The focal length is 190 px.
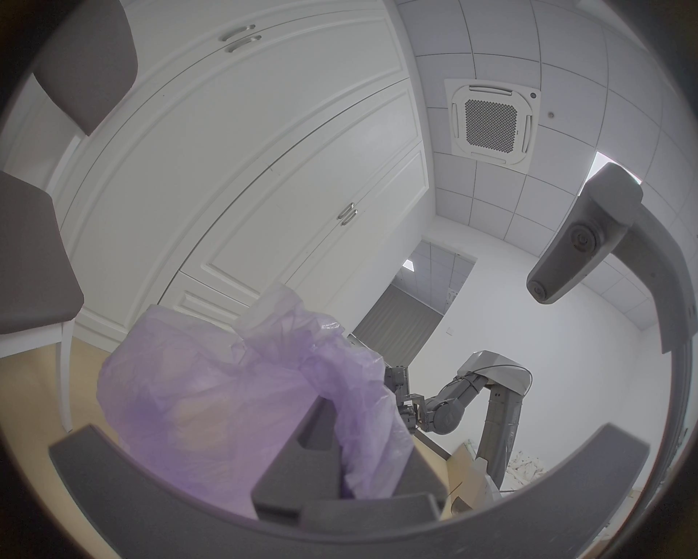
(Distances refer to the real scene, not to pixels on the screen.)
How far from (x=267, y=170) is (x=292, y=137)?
0.472ft

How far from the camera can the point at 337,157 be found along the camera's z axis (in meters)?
0.673

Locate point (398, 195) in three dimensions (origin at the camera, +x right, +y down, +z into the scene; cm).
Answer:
(30.5, -52.0, 107.2)

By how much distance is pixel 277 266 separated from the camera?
0.744 m

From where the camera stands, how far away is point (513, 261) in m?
2.093

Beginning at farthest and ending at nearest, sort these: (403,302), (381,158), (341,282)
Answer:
(403,302), (341,282), (381,158)

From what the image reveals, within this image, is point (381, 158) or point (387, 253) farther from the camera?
point (387, 253)

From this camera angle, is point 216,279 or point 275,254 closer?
point 216,279

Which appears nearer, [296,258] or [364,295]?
[296,258]

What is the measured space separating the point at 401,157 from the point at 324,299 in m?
0.918

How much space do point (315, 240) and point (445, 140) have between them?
2086 millimetres

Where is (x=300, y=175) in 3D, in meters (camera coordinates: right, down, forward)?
(-0.175, -0.380, 0.616)

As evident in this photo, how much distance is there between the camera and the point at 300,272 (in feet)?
2.770

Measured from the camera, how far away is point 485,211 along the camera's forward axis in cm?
213.5

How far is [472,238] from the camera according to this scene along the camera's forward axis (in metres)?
2.497

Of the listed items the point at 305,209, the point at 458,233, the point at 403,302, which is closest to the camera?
the point at 305,209

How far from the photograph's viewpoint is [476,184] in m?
1.905

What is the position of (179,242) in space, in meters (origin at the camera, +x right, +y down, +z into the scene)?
(-0.506, -0.114, 0.437)

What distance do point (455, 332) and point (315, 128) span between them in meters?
2.460

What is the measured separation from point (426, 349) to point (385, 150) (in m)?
2.188

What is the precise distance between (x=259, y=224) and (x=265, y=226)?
0.026m

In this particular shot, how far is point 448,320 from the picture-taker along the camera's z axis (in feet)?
7.286

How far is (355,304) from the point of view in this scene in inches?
98.81
